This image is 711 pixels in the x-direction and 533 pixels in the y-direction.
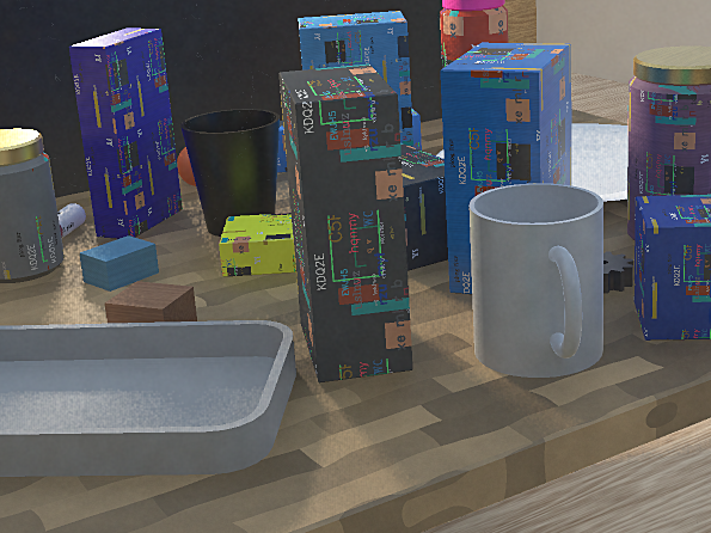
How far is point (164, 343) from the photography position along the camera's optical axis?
799 mm

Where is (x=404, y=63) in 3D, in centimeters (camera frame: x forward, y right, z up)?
(105.6, 4.3, 17.9)

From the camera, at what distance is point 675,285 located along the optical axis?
768mm

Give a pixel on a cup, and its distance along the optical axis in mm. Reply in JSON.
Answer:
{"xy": [233, 163], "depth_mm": 999}

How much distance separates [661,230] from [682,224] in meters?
0.014

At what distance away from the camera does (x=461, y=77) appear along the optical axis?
2.691 ft

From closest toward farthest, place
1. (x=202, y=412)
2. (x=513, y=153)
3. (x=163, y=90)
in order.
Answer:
1. (x=202, y=412)
2. (x=513, y=153)
3. (x=163, y=90)

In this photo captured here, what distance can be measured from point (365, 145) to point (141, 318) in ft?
0.701

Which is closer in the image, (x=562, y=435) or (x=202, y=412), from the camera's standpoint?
(x=562, y=435)

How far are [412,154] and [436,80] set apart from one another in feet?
1.933

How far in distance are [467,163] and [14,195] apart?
0.355 m

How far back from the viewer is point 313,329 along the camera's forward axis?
0.747 m

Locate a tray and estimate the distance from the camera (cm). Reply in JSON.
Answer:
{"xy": [99, 394], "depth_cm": 75.8}

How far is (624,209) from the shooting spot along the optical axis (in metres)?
1.034

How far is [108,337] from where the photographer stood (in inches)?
31.55

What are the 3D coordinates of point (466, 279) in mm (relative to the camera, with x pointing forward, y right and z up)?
(874, 81, -9)

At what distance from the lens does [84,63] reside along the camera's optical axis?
3.274 feet

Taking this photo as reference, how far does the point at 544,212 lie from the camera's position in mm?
789

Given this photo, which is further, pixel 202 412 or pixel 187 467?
pixel 202 412

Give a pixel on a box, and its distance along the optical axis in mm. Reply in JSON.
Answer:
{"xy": [348, 220], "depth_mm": 724}
